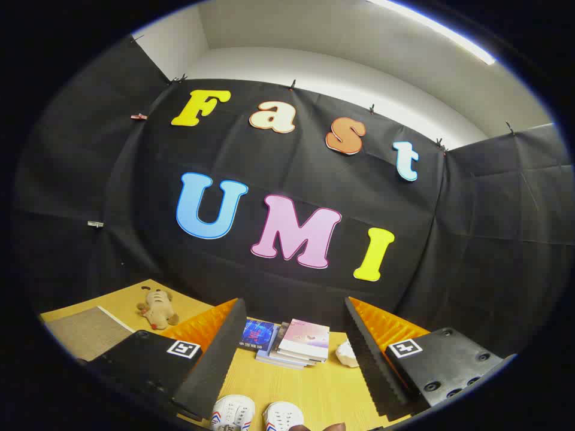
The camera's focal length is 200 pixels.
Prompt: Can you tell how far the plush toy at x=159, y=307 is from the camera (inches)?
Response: Approximately 20.3 in.

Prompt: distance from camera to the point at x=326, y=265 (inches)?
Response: The point at x=326, y=265 sits about 33.9 in away.

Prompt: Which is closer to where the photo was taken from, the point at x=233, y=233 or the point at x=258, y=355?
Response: Looks like the point at x=258, y=355.

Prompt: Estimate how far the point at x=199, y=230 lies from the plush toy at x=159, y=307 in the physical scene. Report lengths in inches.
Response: About 17.9 in.

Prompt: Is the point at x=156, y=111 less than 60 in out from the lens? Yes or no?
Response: Yes

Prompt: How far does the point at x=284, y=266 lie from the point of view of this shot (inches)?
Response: About 33.6 in from the camera.

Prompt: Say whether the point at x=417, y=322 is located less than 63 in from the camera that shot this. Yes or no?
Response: Yes

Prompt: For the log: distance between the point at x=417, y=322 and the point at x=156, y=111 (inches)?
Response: Best guess: 88.5 in.

